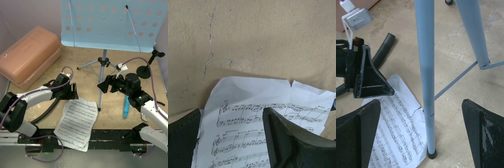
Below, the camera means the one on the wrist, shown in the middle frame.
[request] Range to the spot at (220, 118), in cm?
[reply] 16.5 centimeters.
[request] What's the camera depth reading for the spot at (179, 67), in cm?
[reply] 13.1 centimeters.
[request] depth of the spot at (254, 77)
Give it in cm.
[reply] 17.4 centimeters.
[request] the depth at the spot at (320, 49), in cm?
[reply] 21.2 centimeters.
[request] Camera distance of the spot at (290, 122), in cm?
[reply] 10.5 centimeters.
[request] please estimate depth for the spot at (183, 21)
Give it in cm.
[reply] 12.1 centimeters.
[request] what is distance of the music pages at (249, 92) to the camera
Give it in cm.
[reply] 17.2 centimeters.
